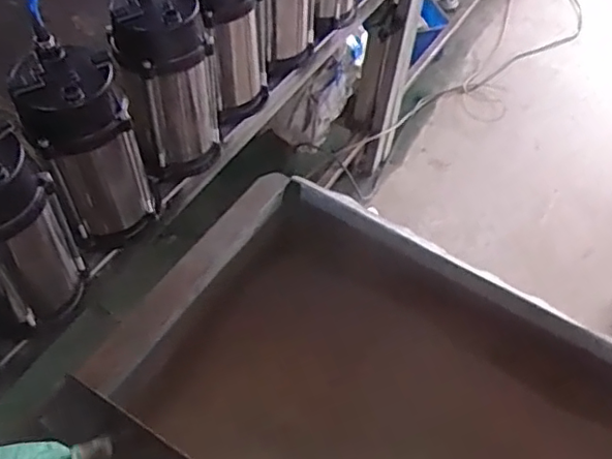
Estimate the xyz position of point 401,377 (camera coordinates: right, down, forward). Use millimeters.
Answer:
(145, 224, 952)

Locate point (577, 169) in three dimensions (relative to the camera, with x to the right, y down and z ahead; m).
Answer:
(0.890, -0.198, 2.059)

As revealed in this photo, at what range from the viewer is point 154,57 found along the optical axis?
78.0 centimetres

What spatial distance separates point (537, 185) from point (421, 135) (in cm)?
40.5

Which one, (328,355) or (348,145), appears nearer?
(328,355)

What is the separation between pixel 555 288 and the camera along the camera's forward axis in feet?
5.881

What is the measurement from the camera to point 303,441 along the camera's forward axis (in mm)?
953

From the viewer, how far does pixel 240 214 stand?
2.949 feet

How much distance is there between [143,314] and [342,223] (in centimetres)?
33.1

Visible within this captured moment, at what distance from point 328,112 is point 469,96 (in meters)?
0.669

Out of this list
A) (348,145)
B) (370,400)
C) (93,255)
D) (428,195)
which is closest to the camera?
(93,255)

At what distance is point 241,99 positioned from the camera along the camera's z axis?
3.425 feet

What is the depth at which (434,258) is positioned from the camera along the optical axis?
0.930 m

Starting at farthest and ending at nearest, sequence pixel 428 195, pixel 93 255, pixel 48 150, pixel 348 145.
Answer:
pixel 428 195 > pixel 348 145 > pixel 93 255 > pixel 48 150

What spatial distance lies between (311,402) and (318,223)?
0.277m

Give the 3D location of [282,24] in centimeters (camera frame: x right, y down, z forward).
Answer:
(-3.8, -34.0, 104.3)

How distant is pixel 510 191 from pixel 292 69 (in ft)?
3.802

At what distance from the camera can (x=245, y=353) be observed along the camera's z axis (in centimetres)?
100.3

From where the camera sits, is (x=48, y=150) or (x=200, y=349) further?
(x=200, y=349)

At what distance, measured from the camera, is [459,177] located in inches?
80.46

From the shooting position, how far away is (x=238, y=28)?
34.43 inches

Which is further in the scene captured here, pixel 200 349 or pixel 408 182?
pixel 408 182

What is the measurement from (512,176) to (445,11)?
0.730 metres
